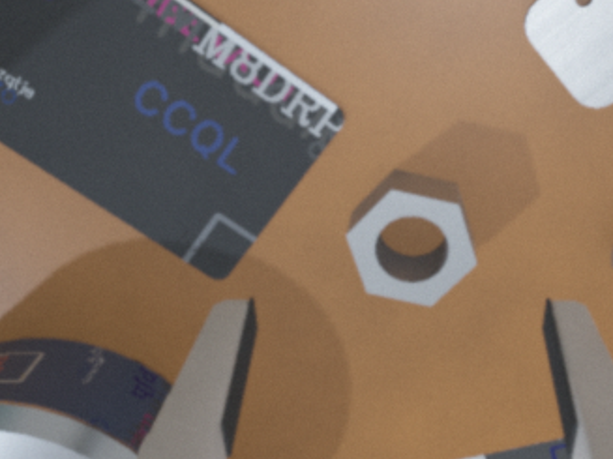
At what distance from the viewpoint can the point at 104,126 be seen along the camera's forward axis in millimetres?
187

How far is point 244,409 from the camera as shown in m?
0.216

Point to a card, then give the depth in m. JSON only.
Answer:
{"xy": [115, 81], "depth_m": 0.182}

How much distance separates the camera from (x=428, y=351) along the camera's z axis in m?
0.201

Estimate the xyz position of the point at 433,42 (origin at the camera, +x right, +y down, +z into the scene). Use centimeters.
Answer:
(2.7, -4.0, 16.9)

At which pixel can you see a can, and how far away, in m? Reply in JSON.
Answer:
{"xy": [12, 443], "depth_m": 0.183}

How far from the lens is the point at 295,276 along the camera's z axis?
19.7 cm

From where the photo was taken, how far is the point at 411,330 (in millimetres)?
199

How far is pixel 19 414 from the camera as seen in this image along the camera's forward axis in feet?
0.602

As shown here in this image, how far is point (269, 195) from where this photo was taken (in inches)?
7.41

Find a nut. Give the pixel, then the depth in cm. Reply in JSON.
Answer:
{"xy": [415, 268], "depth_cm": 18.4}

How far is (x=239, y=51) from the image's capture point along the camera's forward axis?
6.89 inches

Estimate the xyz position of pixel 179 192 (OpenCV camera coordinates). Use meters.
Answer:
(-0.029, -0.009, 0.191)
